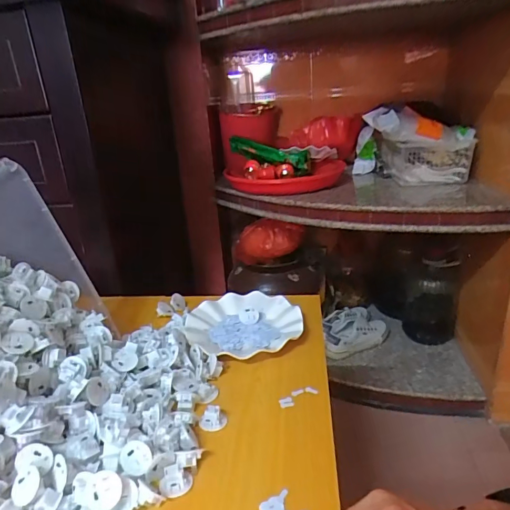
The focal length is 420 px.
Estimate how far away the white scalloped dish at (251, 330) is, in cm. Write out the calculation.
Edge pixels: (183, 329), (304, 322)
Real size ≈ 19.4 cm
Size in pixels = √((304 − 183)² + (329 − 322)²) = 121 px
Distance from the camera = focal length × real size / size in pixels = 420 × 19.4 / 121 = 67.3 cm
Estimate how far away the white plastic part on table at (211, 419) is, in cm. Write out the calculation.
Edge pixels: (199, 421), (227, 421)
Real size ≈ 3.3 cm
Size in pixels = 227 − 199 = 28 px
Distance from the camera = focal length × real size / size in pixels = 420 × 3.3 / 28 = 49.5 cm
